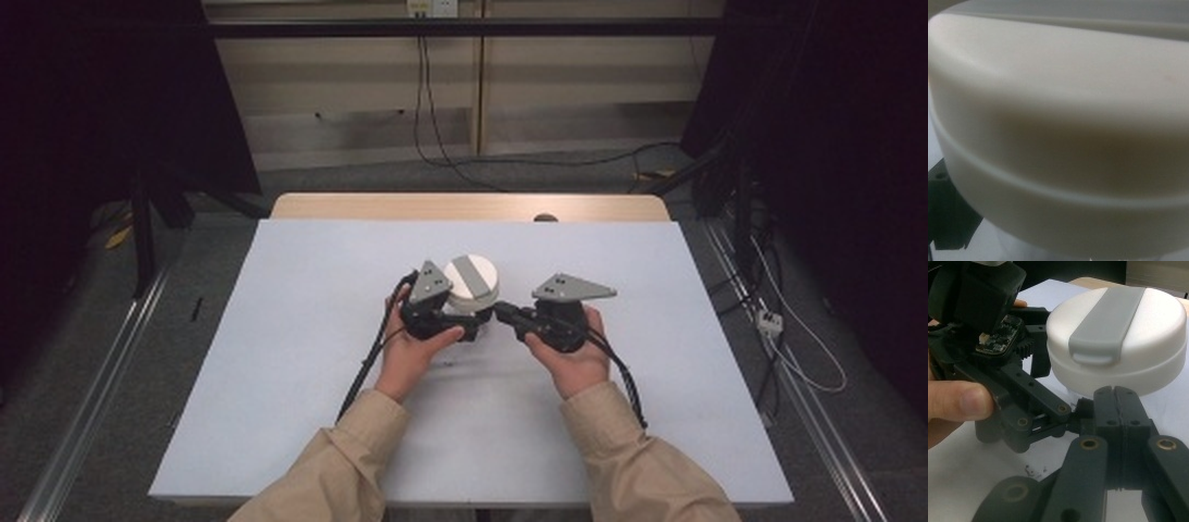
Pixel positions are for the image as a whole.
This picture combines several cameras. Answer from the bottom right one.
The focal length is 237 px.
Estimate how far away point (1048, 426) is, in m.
0.12
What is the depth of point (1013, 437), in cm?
11.4
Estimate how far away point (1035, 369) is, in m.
0.20
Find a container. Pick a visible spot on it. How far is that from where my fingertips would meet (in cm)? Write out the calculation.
Where the fingertips would meet: at (1110, 405), depth ~ 11.2 cm
Container: at (1117, 337), depth ~ 11.0 cm
Ahead = object depth - fingertip depth = 11.0 - 11.2 = -0.2 cm
Right of the fingertips ~ 0.3 cm
Down from the fingertips ~ -3.2 cm
Total distance = sqrt(ahead**2 + right**2 + down**2) = sqrt((-0.2)**2 + 0.3**2 + (-3.2)**2) = 3.2 cm
